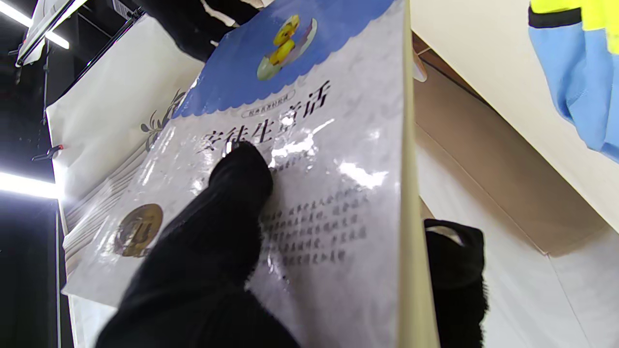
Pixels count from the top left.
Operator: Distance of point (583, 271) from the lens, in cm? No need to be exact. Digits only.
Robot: 37
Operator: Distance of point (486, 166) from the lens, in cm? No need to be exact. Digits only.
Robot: 43
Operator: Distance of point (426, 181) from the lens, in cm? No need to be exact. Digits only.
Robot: 46
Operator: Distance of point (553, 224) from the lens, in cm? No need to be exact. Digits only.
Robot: 38
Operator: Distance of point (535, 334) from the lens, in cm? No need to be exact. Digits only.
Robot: 39
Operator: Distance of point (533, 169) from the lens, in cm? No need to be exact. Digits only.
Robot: 40
